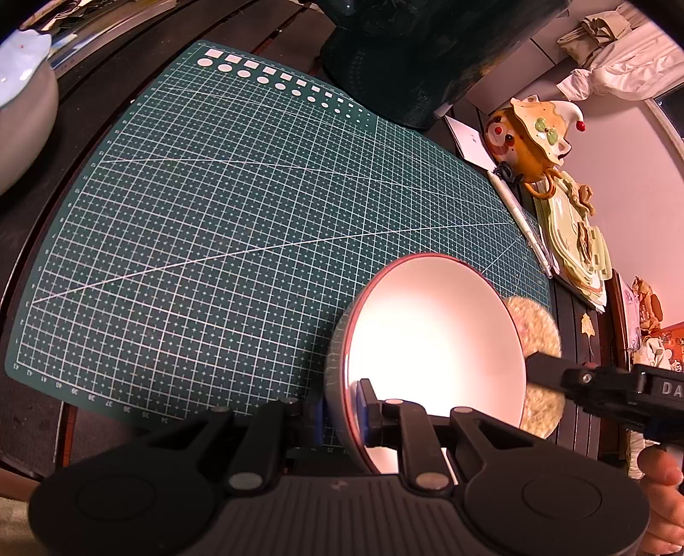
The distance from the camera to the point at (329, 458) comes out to 16.2 cm.
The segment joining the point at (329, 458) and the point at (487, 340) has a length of 11.0 cm.
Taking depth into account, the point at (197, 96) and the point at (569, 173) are 150.3 cm apart.
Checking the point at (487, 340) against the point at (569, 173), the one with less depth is the point at (487, 340).
